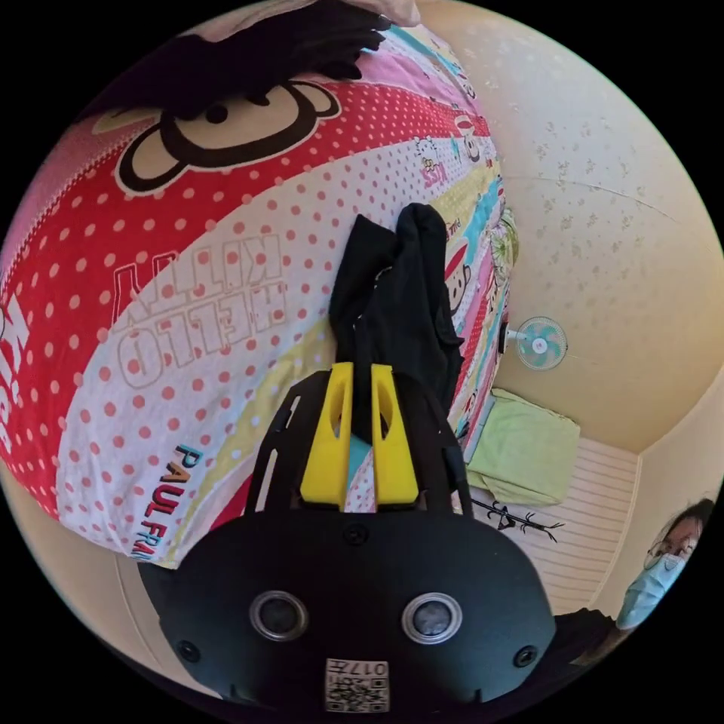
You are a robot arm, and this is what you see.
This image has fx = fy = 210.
depth of the spot at x=307, y=367 (millimetres): 161
depth reading for the spot at x=351, y=188 (millimetres): 137
farther from camera (the spot at x=401, y=235 vs the spot at x=412, y=407): spot at x=401, y=235
foreground pick, the spot at x=231, y=414 vs the spot at x=514, y=433: spot at x=231, y=414
